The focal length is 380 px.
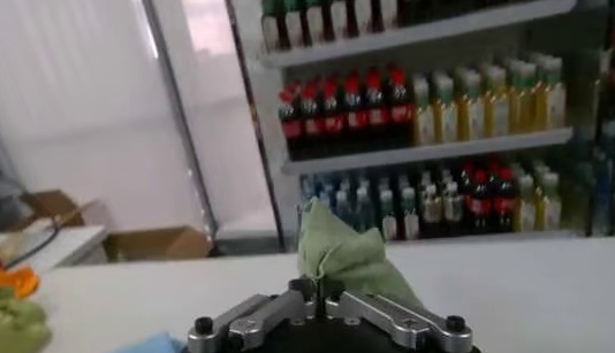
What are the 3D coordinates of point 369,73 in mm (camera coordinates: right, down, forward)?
(214, -362, 1357)

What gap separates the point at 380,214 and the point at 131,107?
1433 millimetres

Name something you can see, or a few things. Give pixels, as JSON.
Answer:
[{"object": "green fabric", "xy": [346, 256]}]

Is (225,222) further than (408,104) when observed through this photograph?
Yes

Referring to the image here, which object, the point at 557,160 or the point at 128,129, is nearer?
the point at 557,160

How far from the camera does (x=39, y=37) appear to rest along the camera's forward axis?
1.910 m

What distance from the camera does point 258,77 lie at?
50.06 inches

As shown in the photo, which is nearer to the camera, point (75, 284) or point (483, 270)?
point (483, 270)

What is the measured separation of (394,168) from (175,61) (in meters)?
1.193

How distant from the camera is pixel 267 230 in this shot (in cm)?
210.3

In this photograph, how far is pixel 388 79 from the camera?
123.2 cm

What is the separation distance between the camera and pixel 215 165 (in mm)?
2038

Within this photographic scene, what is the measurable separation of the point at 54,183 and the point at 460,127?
224.5 cm

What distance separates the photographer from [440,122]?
119.4 centimetres

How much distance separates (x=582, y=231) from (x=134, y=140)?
2016 millimetres

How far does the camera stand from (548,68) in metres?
1.111

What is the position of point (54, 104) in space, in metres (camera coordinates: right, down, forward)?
(-1.384, -0.397, 2.031)

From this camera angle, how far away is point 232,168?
80.08 inches
